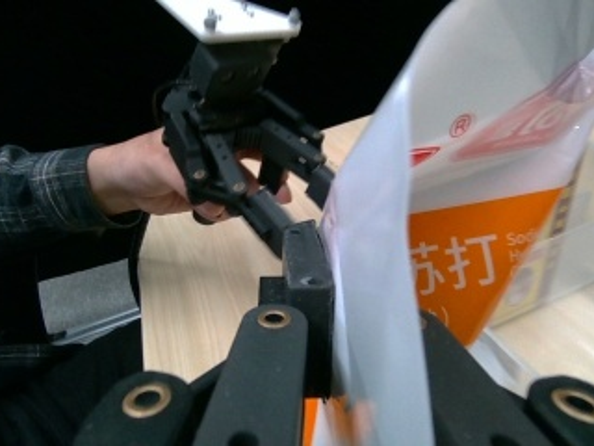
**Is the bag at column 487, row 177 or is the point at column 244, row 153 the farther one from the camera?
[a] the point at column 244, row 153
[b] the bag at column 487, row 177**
a

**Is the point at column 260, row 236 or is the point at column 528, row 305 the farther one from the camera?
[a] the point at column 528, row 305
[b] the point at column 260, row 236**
a

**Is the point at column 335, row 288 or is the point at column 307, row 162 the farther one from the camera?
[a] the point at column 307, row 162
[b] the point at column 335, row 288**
a

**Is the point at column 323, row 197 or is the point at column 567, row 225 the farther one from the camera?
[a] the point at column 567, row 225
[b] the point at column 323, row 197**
a

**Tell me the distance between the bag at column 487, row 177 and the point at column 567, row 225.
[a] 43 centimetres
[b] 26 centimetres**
b

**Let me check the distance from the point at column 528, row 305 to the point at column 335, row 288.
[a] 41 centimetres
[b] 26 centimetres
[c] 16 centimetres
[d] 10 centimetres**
b

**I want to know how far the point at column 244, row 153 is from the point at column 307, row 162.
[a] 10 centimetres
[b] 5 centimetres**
b

